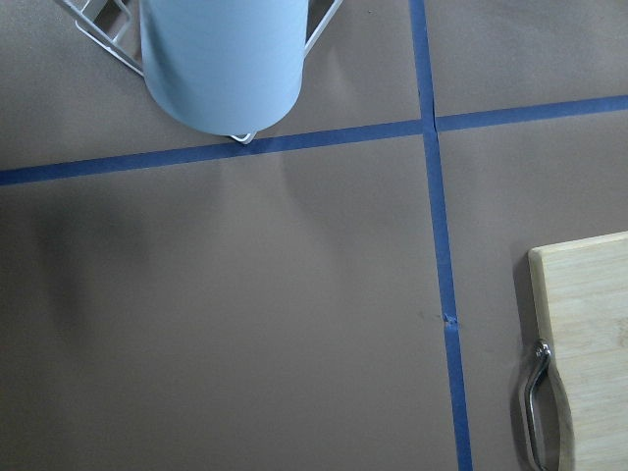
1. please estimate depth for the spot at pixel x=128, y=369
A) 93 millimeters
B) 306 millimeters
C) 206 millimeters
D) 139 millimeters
B)
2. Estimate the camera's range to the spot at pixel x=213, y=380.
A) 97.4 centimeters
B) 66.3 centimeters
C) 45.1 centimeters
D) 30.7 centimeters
D)
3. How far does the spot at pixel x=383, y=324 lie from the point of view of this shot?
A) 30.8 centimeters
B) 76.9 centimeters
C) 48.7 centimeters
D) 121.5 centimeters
A)
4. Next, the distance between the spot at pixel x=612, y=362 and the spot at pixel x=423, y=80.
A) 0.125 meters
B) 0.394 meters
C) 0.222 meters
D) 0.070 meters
C)
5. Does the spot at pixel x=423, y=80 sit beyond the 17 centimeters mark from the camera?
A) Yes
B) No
A)
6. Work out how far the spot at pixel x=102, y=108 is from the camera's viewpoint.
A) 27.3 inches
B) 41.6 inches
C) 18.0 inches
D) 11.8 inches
D)
